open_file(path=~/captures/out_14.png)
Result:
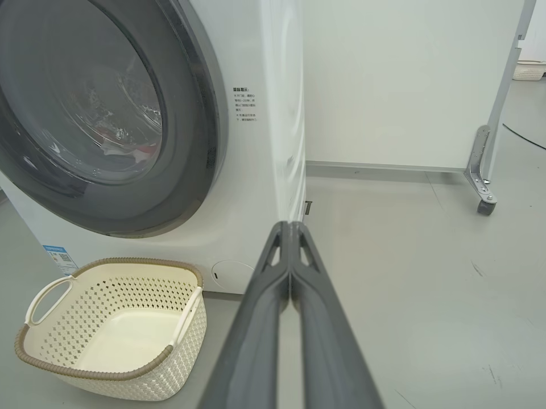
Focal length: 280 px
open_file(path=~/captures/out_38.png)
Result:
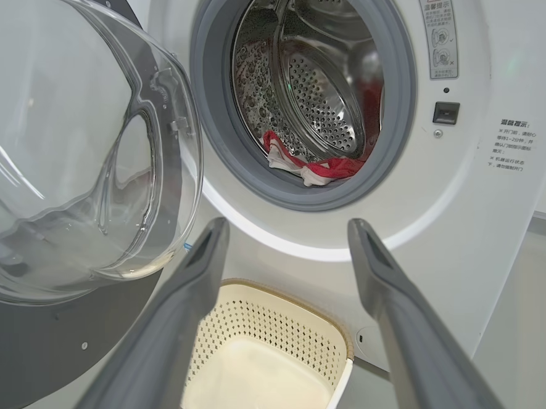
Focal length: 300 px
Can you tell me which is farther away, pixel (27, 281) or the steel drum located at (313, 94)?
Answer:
steel drum located at (313, 94)
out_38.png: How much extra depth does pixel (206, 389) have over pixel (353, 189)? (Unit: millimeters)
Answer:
128
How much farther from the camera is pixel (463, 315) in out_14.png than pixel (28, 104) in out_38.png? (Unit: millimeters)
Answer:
353
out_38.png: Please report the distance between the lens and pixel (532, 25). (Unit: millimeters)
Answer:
222
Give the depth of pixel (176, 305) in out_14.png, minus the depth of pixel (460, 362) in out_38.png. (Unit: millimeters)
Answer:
541
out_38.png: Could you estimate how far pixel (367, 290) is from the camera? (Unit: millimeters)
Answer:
90
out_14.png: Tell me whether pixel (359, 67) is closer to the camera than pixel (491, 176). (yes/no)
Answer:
Yes
